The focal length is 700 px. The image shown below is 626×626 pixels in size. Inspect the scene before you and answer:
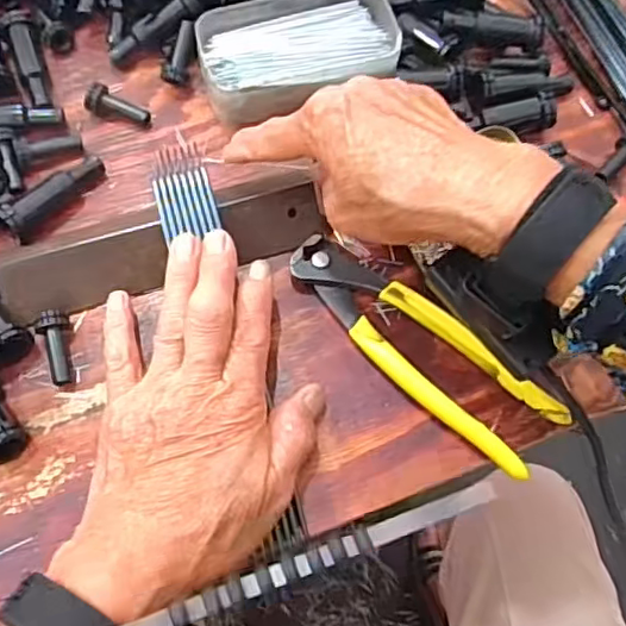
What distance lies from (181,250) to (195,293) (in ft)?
0.096

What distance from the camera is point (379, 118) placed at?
31.0 centimetres

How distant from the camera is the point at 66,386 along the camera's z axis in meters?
0.366

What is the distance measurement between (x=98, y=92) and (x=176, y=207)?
10.8 centimetres

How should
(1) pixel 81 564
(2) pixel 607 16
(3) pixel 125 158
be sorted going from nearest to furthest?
(1) pixel 81 564, (3) pixel 125 158, (2) pixel 607 16

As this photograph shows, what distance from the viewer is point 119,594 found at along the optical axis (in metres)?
0.286

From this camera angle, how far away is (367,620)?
3.251 ft

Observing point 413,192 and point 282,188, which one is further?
point 282,188

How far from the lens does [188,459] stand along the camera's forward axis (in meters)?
0.312

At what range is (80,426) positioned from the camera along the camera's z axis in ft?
1.174

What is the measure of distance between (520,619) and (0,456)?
37.8 cm

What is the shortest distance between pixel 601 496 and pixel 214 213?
0.943m

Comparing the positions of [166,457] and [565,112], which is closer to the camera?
[166,457]

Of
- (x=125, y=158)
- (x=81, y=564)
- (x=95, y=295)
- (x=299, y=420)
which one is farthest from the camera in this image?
(x=125, y=158)

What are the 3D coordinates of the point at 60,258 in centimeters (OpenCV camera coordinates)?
(-13.7, -2.9, 37.7)

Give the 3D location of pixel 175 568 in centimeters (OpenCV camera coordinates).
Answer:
(-5.9, 10.9, 29.6)

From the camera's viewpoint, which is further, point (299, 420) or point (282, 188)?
point (282, 188)

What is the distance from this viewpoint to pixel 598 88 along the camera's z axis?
1.493ft

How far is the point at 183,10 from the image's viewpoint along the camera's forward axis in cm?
42.9

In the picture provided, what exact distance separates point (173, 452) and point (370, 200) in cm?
14.4

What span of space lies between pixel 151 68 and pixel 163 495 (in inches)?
10.94

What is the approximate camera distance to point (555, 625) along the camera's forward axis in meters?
0.499

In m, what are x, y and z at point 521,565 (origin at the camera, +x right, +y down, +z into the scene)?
(0.158, 0.191, 0.525)
